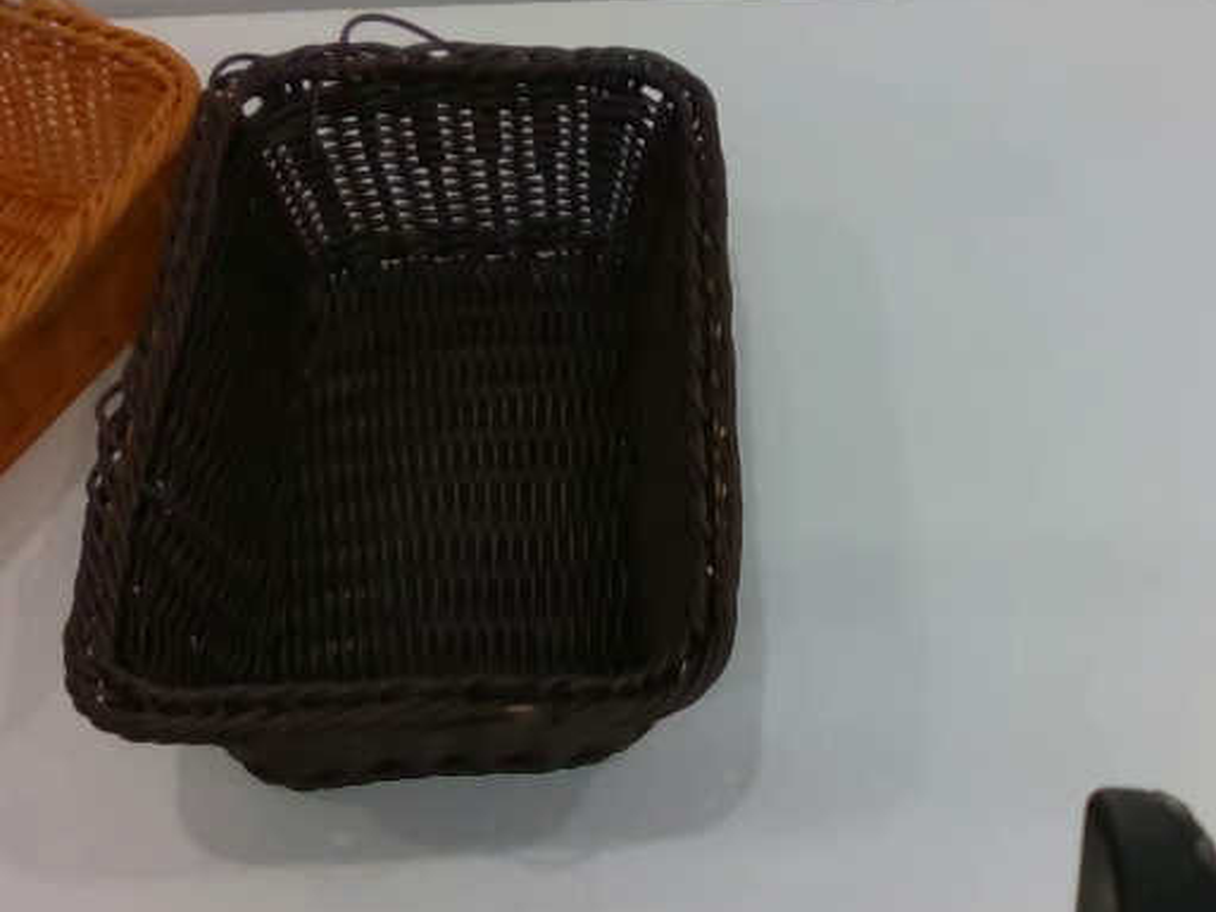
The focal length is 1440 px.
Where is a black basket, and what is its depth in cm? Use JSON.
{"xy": [417, 413], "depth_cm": 57.6}
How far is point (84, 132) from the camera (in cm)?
62.3
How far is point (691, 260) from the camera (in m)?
0.519
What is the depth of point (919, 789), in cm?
49.4
